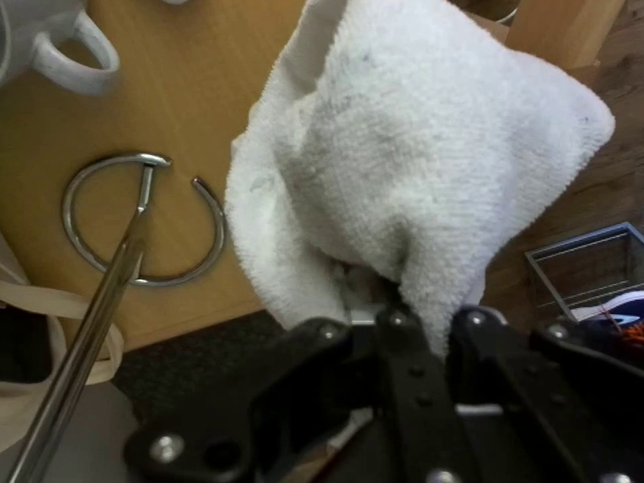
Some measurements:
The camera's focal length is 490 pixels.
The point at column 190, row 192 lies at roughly 40.7 cm from the camera.
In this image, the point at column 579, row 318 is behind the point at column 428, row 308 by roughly 124.0 cm.
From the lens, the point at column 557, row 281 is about 148.9 cm away.
